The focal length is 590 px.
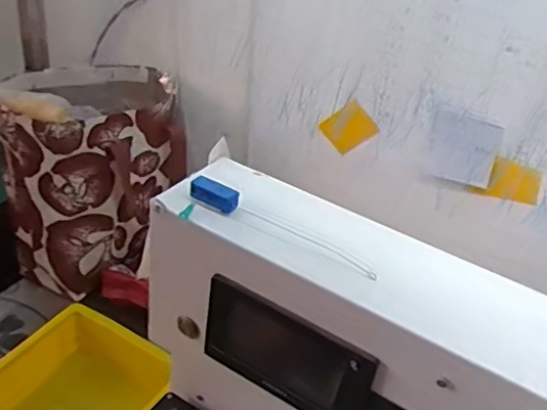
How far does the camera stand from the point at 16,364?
0.718 metres

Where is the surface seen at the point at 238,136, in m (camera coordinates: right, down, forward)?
(-0.055, -0.107, 0.916)

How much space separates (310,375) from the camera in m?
0.717

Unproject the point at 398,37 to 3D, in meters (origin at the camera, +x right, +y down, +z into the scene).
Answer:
(0.145, -0.195, 0.679)

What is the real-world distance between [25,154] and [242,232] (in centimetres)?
49.1

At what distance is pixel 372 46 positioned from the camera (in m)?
0.707

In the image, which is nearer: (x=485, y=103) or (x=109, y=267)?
(x=485, y=103)

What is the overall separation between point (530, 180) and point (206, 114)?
47.8 cm

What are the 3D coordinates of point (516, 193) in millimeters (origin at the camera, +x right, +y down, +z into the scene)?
(282, -13, 680)

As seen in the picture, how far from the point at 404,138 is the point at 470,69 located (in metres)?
0.119

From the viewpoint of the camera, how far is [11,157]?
2.762ft

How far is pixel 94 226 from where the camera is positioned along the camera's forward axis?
2.814ft

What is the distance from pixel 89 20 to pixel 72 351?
26.70 inches

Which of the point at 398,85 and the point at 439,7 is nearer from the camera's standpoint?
the point at 439,7

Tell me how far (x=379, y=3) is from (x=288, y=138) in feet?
0.800

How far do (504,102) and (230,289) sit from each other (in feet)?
1.256

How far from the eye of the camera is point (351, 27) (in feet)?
2.360

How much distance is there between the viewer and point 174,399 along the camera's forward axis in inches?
24.22

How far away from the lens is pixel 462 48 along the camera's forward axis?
64.4 centimetres

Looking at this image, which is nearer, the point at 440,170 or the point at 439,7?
the point at 439,7

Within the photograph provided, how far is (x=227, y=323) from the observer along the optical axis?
0.488 meters

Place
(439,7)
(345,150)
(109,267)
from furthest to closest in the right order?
1. (109,267)
2. (345,150)
3. (439,7)

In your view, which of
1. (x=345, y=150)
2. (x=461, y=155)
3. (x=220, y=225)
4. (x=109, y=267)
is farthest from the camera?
(x=109, y=267)
